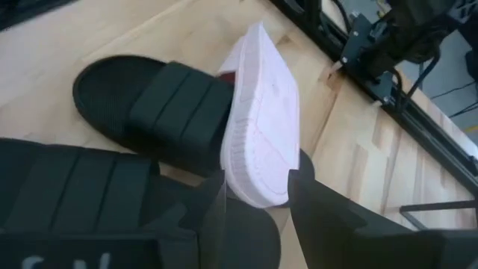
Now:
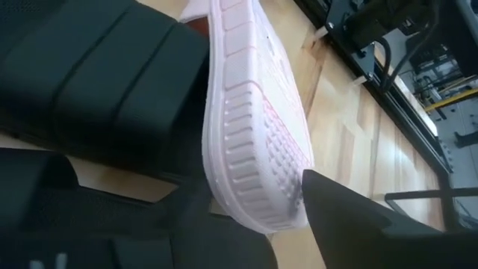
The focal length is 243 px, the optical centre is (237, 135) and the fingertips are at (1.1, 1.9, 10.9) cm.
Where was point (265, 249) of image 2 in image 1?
[268, 222]
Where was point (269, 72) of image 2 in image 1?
[268, 111]
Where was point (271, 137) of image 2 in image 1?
[259, 155]
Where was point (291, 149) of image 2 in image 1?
[277, 161]
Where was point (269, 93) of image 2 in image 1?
[262, 127]
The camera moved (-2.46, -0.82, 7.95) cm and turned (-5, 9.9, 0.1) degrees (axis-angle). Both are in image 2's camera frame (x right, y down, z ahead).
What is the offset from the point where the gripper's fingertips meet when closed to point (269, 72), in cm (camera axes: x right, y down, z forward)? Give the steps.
Same point in image 1: (268, 111)
Lens distortion: small
Corrected for the turn = (268, 111) rotated by (5, -9.9, -0.1) degrees = (226, 90)
Disparity in x = 226 - 269 = -43 px
Pixels from centre = 226 - 237 = -11 px
Depth = (focal length * move right - pixels from centre * move ahead) / disparity = (243 * (-2.46) - (-11) * 7.95) / (-43) = (-597.78 - (-87.45)) / (-43) = -510.33 / (-43) = 11.9 cm
Right of the camera = (x - centre x) * depth / focal length = (269 - 237) * 11.9 / 243 = 1.6 cm
Down from the camera = (y - centre y) * depth / focal length = (72 - 135) * 11.9 / 243 = -3.1 cm
From the fingertips = (right, down, depth) - fingertips = (1.6, -3.1, 11.9) - (1.1, 1.9, 10.9) = (0.5, -5.0, 1.0) cm
If I closed now, would that point be between the fingertips? no
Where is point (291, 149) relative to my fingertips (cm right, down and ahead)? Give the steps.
Same point in image 1: (277, 161)
Lens distortion: small
Corrected for the turn = (277, 161) rotated by (5, -9.9, -0.1) degrees = (235, 139)
Disparity in x = 235 - 291 = -56 px
Pixels from centre = 235 - 237 = -2 px
Depth = (focal length * move right - pixels from centre * move ahead) / disparity = (243 * (-2.46) - (-2) * 7.95) / (-56) = (-597.78 - (-15.9)) / (-56) = -581.88 / (-56) = 10.4 cm
Right of the camera = (x - centre x) * depth / focal length = (291 - 237) * 10.4 / 243 = 2.3 cm
Down from the camera = (y - centre y) * depth / focal length = (149 - 135) * 10.4 / 243 = 0.6 cm
From the fingertips = (right, down, depth) - fingertips = (2.3, 0.6, 10.4) - (1.1, 1.9, 10.9) = (1.2, -1.3, -0.5) cm
If I closed now, would that point be between the fingertips? maybe
